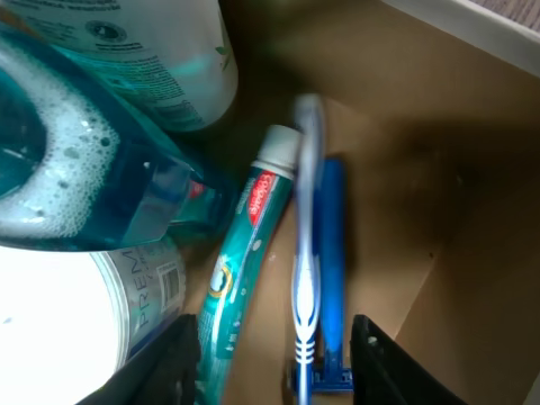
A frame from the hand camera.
**Question:** Relative to the TCP, is the toothbrush off to the right? Yes or no?
**Answer:** Yes

**Question:** What planar move lines the claw up with the toothpaste tube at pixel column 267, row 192, no forward motion? I need it in cm.
**Answer:** Left by 0.3 centimetres, then up by 0.2 centimetres

**Question:** if the hand moves 17 centimetres straight ahead, does it still fall short of the toothpaste tube
Yes or no?
**Answer:** No

